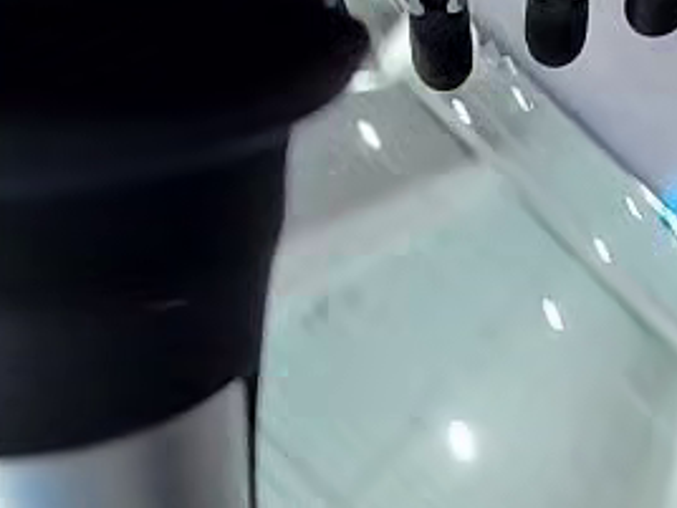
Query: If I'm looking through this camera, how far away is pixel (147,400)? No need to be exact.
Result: 7 centimeters
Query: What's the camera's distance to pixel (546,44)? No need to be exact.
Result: 18 centimeters
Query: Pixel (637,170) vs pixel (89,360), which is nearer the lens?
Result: Pixel (89,360)
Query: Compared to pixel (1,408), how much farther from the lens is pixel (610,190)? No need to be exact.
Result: 57 centimeters
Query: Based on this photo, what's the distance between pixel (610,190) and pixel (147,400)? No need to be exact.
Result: 62 centimeters
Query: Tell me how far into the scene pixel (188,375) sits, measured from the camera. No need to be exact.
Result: 7 centimeters
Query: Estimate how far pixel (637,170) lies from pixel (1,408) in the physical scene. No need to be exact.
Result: 62 centimeters
